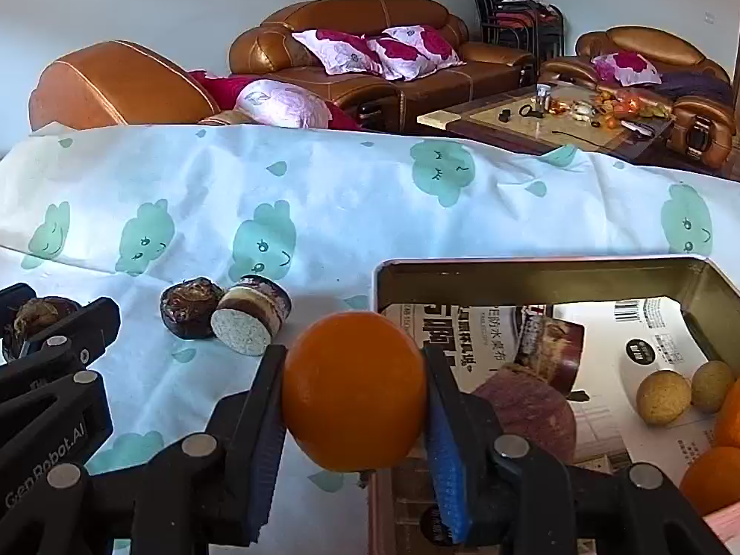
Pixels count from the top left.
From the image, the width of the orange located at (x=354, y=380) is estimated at 3.2 cm.
